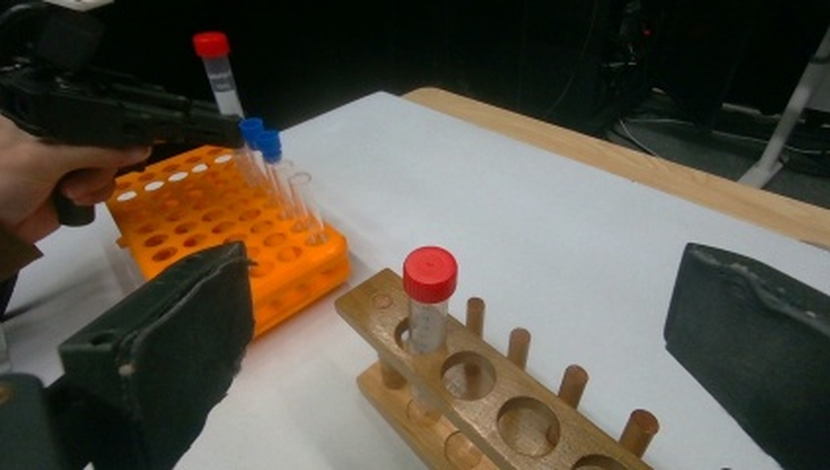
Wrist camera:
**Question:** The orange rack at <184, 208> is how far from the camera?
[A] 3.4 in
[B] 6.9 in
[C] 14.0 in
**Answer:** C

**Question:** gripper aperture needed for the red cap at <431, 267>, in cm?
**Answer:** 1.9 cm

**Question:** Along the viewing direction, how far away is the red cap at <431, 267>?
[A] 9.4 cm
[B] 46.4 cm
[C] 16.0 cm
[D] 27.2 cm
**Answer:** C

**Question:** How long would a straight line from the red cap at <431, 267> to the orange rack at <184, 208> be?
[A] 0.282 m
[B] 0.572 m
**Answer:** A

